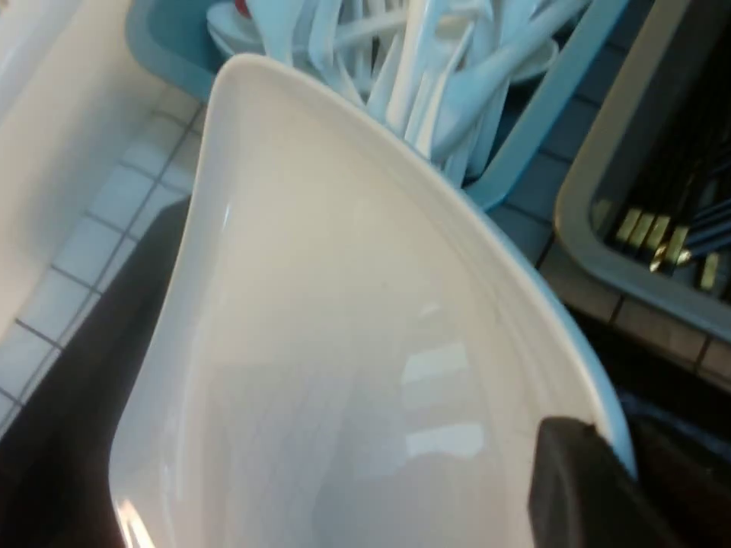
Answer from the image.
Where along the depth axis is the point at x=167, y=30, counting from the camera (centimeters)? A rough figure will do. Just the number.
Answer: 38
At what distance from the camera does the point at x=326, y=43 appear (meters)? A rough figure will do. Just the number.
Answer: 0.38
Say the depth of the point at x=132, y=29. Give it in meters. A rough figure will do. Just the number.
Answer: 0.37
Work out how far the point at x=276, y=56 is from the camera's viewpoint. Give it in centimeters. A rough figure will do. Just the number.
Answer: 37
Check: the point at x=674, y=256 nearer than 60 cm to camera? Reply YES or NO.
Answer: YES
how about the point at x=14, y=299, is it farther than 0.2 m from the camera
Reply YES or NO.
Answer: YES
